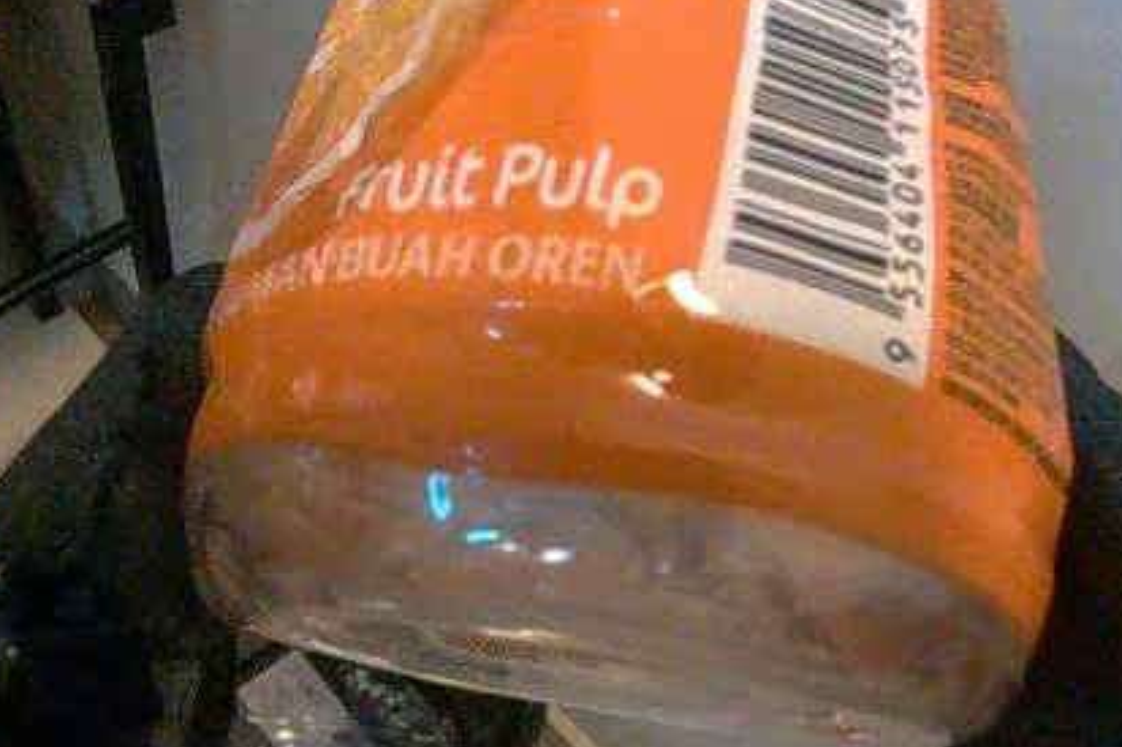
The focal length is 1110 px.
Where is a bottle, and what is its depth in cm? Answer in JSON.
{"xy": [637, 395], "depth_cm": 5.6}
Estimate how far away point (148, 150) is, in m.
0.623
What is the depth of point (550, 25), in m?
0.065
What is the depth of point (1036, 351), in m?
0.066
